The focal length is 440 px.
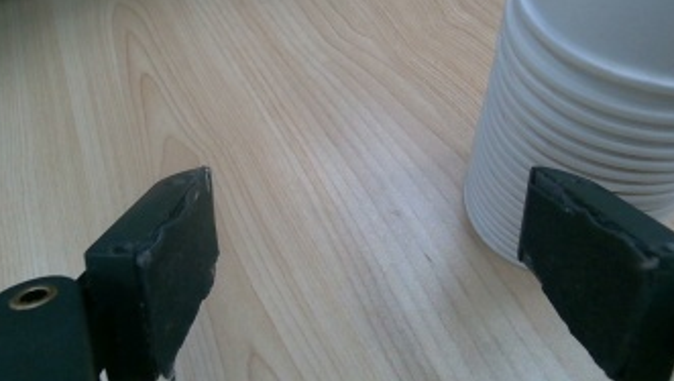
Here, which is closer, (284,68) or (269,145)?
(269,145)

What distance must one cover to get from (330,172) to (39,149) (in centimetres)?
16.7

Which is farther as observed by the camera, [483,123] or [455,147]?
[455,147]

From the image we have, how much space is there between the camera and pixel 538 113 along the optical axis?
0.117m

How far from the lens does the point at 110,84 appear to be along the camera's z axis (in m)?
0.267

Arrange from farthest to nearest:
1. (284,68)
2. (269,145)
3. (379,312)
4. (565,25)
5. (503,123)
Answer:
(284,68) > (269,145) > (379,312) > (503,123) > (565,25)

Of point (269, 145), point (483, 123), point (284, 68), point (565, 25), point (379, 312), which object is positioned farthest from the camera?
point (284, 68)

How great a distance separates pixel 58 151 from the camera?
24.3cm

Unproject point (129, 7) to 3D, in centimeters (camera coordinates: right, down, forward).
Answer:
(-15.0, -13.2, 31.1)

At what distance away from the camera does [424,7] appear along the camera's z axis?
10.79 inches

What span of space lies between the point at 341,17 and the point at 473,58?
88mm

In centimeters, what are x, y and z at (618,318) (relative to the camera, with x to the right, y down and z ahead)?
(4.5, 2.0, 7.1)

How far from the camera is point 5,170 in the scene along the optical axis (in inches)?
9.45

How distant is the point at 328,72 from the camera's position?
9.94 inches

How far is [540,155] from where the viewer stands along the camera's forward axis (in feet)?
0.416

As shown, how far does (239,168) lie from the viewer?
223 mm

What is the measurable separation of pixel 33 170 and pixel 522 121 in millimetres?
245

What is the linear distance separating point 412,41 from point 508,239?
0.456ft

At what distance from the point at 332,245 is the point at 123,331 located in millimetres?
131

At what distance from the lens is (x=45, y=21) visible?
0.313 metres

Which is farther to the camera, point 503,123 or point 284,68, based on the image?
point 284,68

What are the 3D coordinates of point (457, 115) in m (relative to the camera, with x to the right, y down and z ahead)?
(0.061, -0.039, 0.225)

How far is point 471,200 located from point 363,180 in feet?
0.168
